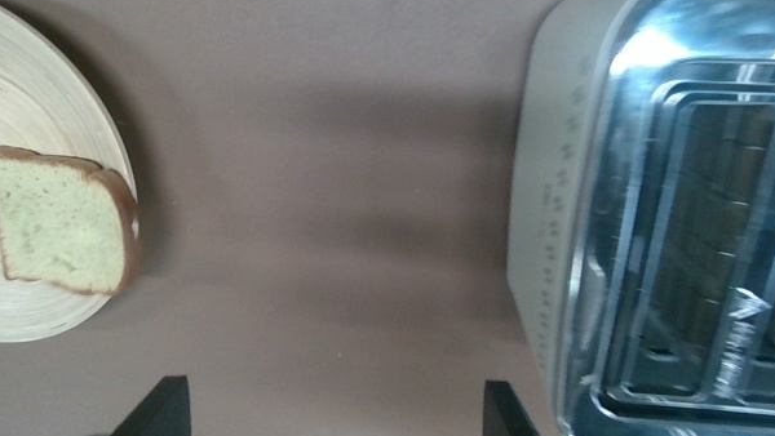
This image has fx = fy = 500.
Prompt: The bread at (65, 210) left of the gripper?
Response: yes

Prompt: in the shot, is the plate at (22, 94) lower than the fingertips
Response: no

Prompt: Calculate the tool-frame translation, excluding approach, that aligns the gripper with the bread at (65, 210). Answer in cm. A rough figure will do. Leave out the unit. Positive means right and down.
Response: -23, -3

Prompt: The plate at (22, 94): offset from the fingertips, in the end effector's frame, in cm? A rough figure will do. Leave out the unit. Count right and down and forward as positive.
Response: -27, -12, 25

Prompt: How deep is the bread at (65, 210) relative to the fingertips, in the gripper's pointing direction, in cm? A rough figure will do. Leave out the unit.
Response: 24

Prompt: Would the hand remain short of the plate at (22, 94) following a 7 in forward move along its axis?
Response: yes

